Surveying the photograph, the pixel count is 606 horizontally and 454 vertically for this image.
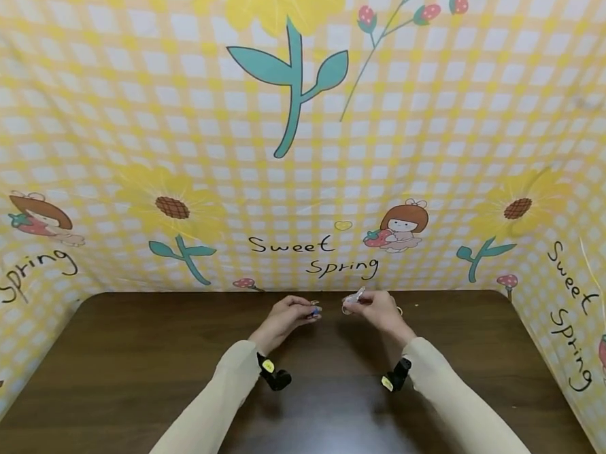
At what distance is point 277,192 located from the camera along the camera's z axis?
529mm

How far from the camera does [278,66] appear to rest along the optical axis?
1.255ft

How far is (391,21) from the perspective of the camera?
1.160 ft

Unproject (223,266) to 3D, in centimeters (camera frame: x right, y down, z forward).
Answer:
(-16.3, 9.1, 72.0)

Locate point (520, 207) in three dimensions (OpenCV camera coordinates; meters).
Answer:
(0.416, -0.041, 0.589)

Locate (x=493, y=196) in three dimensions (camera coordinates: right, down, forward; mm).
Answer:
(340, -61, 556)

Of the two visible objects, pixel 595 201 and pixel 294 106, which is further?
pixel 595 201

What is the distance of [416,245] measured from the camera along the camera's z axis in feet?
2.16

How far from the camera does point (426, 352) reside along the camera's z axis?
471 mm

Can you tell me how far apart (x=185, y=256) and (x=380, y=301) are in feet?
1.36

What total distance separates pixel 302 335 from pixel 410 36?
622 mm

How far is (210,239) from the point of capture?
0.65 metres

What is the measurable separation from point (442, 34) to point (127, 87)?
377mm

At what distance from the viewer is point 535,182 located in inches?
21.51

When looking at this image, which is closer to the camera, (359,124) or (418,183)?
(359,124)

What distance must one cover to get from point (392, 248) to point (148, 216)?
0.47 metres

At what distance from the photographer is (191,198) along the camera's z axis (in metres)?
0.57

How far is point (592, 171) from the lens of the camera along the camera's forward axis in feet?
1.66

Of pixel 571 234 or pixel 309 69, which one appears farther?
pixel 571 234

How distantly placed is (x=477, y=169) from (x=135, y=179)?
548 mm

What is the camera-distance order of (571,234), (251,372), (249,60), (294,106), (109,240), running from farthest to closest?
(109,240) > (571,234) > (251,372) > (294,106) > (249,60)

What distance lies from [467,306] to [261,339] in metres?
0.53

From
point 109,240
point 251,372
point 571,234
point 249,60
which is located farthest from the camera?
point 109,240
